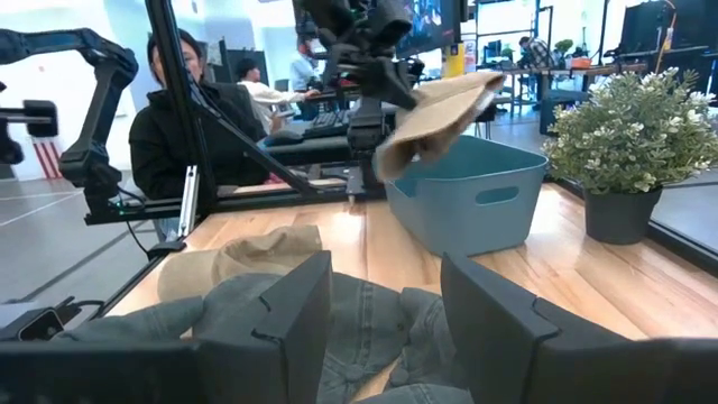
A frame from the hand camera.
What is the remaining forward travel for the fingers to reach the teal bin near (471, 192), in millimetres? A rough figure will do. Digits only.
331
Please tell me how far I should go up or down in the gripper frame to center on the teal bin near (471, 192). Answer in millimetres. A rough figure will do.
89 down
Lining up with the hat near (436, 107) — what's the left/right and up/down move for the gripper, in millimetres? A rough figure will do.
84 to the right, then 11 up
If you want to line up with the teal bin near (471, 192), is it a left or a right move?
right
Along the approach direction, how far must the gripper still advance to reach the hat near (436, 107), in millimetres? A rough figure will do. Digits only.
356
